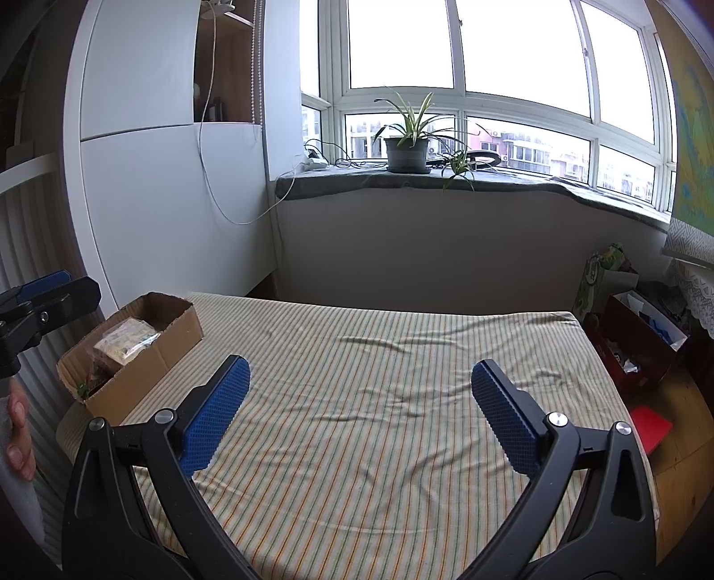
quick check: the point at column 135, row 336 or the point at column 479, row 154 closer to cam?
That's the point at column 135, row 336.
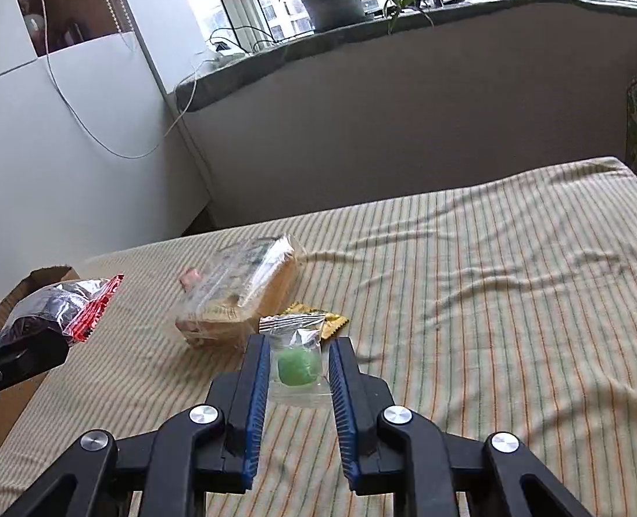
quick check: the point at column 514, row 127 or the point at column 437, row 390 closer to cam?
That's the point at column 437, row 390.
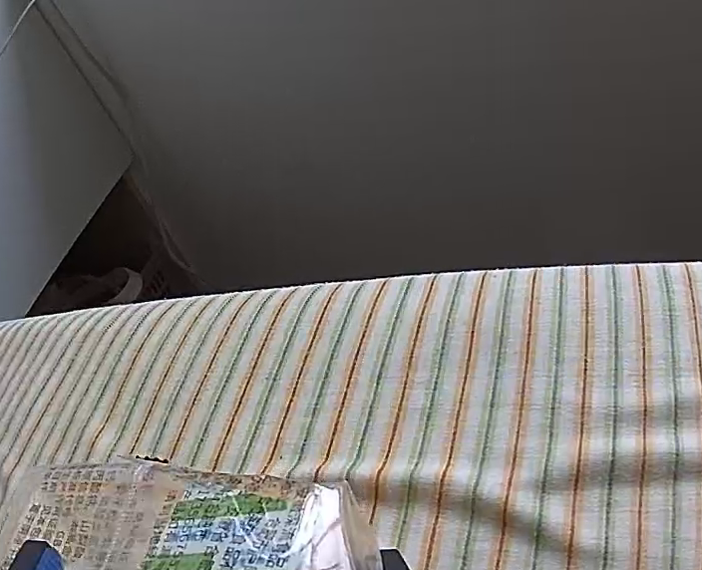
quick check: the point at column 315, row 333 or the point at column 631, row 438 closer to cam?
That's the point at column 631, row 438.
